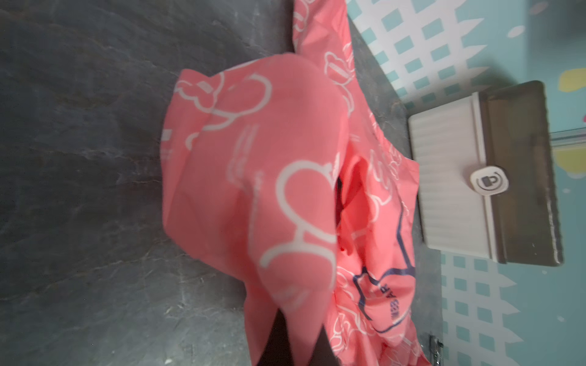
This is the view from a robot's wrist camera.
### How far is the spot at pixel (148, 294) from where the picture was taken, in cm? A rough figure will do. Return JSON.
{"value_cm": 12}

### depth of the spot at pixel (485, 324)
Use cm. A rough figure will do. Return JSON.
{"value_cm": 56}

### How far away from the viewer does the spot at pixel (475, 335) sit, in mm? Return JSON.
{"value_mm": 568}

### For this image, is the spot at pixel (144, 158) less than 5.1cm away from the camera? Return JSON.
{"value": false}

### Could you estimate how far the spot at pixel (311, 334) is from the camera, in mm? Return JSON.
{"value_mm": 64}

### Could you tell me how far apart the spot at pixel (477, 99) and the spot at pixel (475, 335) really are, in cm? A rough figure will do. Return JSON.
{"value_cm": 59}

